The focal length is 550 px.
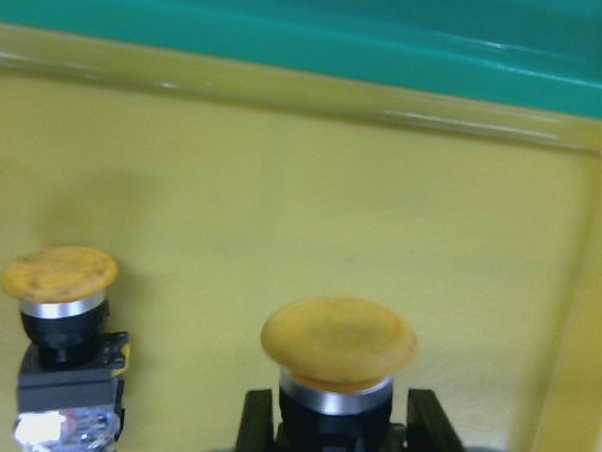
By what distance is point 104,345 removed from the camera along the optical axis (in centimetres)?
21.5

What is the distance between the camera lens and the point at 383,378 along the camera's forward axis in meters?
0.139

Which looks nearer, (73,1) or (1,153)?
(73,1)

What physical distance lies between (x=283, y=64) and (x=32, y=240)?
0.117 meters

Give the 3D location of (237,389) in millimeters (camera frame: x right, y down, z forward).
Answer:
(-28, 73, 249)

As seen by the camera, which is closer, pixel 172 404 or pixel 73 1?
pixel 73 1

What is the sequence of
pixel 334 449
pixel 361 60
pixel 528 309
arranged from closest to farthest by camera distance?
pixel 334 449
pixel 361 60
pixel 528 309

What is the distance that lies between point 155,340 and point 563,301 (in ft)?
0.646

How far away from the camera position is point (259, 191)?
226mm

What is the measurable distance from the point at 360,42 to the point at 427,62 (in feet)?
0.086

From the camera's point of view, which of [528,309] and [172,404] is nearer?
[172,404]

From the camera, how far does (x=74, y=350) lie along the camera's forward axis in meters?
0.199

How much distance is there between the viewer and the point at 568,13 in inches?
9.26

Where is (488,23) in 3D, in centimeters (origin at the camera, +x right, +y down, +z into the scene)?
(7.8, -8.5, 22.8)

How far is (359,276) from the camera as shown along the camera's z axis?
0.246m

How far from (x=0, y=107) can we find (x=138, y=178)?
5.4 centimetres

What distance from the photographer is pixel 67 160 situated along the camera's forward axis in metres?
0.207

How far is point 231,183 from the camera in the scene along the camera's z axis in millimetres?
223

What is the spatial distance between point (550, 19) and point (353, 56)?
0.103m

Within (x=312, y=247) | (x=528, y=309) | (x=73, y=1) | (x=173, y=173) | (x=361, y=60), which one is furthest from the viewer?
(x=528, y=309)

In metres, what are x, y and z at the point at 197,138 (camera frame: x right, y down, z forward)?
(-0.041, -0.034, 0.216)

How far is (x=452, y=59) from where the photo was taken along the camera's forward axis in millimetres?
199

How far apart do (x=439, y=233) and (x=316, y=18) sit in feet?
0.353
